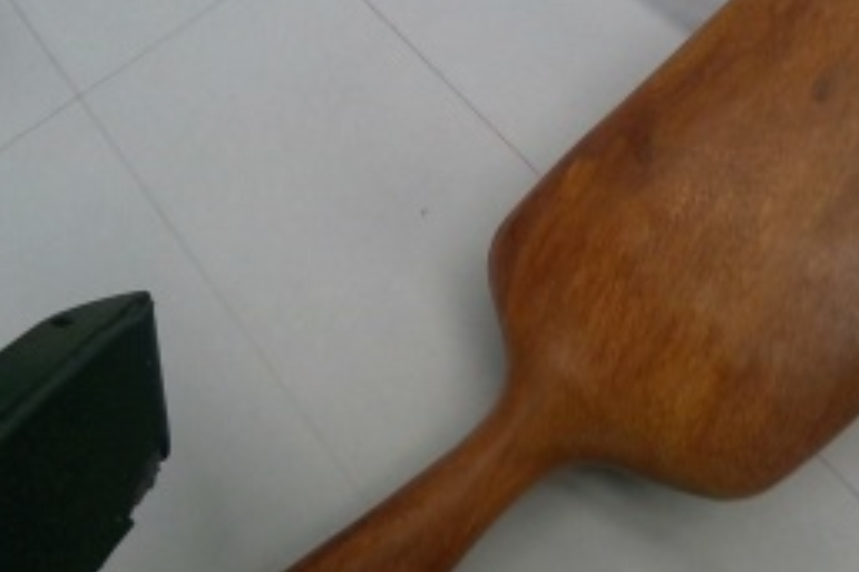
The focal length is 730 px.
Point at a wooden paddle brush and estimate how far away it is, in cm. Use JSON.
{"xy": [767, 232], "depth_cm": 14.6}
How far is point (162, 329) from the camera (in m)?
0.204
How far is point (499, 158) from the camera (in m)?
0.211
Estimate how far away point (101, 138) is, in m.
0.229
